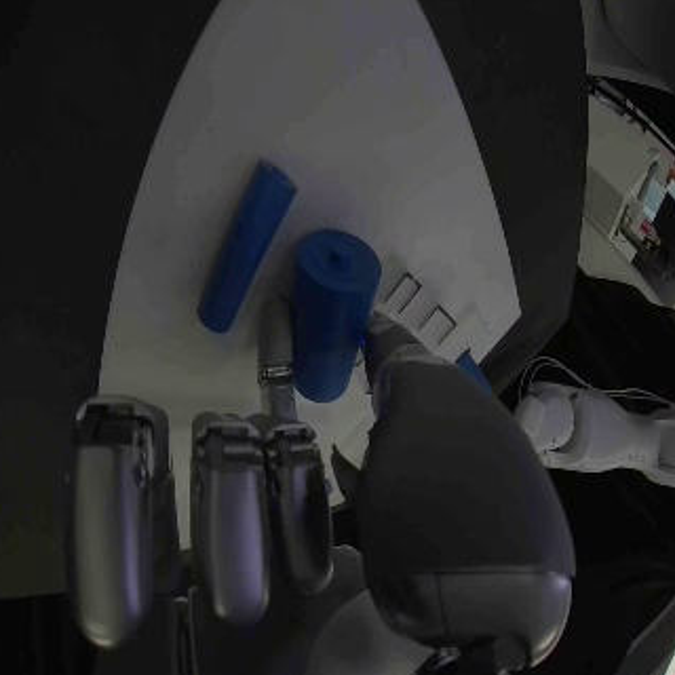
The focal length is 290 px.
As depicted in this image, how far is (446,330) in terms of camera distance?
191mm

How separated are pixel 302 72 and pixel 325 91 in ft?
0.03

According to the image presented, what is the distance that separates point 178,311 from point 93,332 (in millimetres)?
36

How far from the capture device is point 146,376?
0.11 metres

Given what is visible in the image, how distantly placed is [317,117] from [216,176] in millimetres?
37

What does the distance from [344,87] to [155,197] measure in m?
0.07

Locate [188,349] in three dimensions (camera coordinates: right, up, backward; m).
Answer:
(-0.065, -0.003, -0.115)

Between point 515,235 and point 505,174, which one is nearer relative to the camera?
point 505,174

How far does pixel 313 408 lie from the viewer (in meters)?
0.20

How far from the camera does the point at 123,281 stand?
0.08m

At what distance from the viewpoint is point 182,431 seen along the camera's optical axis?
0.462 ft

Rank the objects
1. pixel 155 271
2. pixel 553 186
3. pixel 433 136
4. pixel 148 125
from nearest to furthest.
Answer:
pixel 148 125
pixel 155 271
pixel 433 136
pixel 553 186

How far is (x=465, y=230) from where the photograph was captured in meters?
0.17

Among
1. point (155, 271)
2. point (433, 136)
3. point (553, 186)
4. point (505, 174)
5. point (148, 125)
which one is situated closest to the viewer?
point (148, 125)

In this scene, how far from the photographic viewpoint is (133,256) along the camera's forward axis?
0.08m

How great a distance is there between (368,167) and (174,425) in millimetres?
139

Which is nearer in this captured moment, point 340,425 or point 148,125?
point 148,125

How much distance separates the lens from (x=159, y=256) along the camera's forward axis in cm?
8.6

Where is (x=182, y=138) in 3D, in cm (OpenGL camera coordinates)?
(-4.5, 4.8, -7.0)

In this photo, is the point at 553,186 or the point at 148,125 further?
the point at 553,186

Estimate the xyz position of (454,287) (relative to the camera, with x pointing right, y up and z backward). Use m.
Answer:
(0.086, 0.031, -0.200)

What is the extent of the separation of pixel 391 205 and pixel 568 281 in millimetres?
453

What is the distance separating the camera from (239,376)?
0.465 feet
